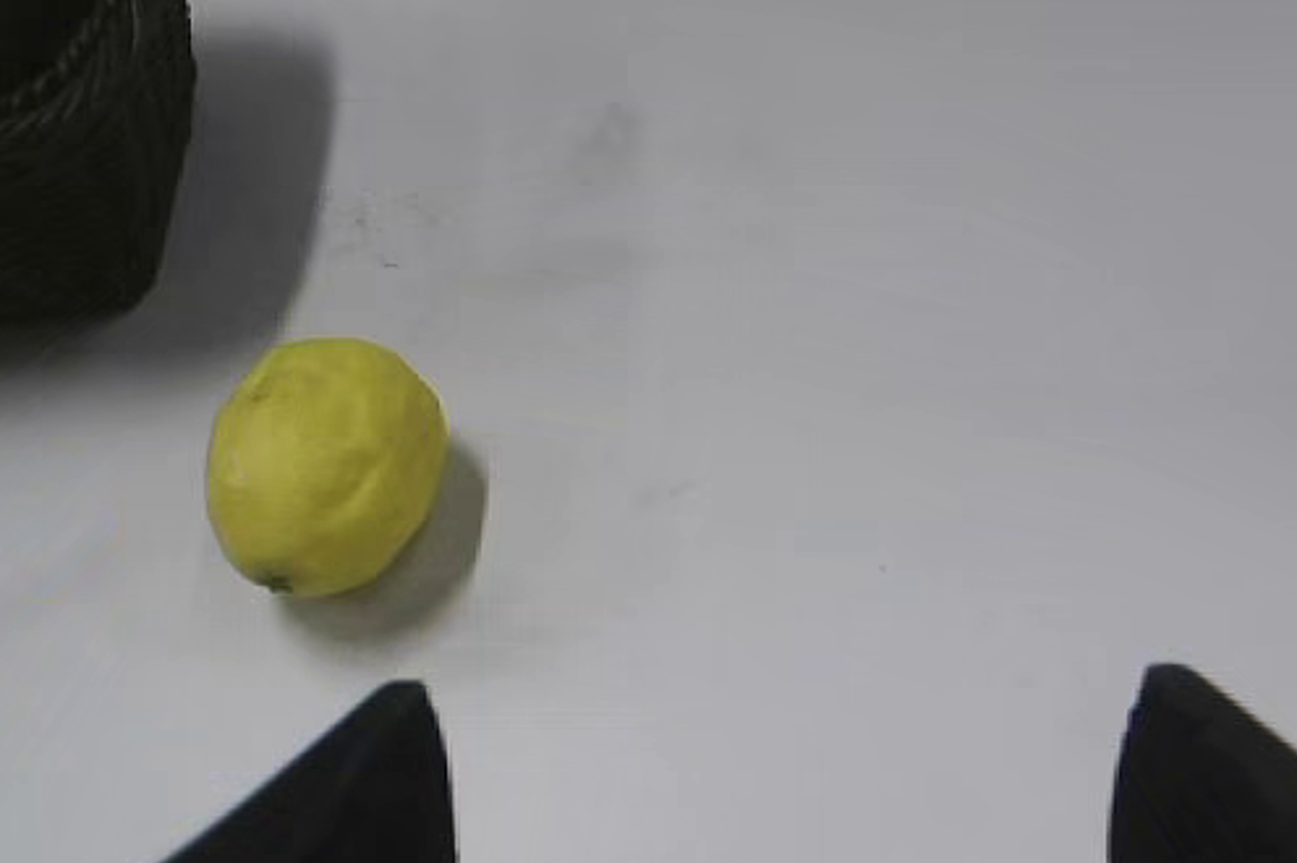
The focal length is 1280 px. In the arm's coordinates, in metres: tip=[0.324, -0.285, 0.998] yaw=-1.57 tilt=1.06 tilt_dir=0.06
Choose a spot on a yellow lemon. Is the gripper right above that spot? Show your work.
Yellow lemon: pixel (322, 464)
Where the gripper would land: below the picture
Gap right in the picture ≈ -0.146 m
Gap up in the picture ≈ 0.180 m
Picture right, in the arm's axes = (cos(yaw), sin(yaw)) = (cos(-1.57), sin(-1.57)) = (0.001, -1.000)
Picture up, in the arm's axes = (-sin(yaw), cos(yaw)) = (1.000, 0.001)
Move = gap right * picture right + gap up * picture up = -0.146 * (0.001, -1.000) + 0.180 * (1.000, 0.001) = (0.180, 0.146) m
Goal = tip + move = (0.324, -0.285) + (0.180, 0.146) = (0.504, -0.139) m
Distance to move = sqrt(0.180^2 + 0.146^2) = 0.232 m
Lined up (within 0.02 m)? 0.232 >= 0.02, so no
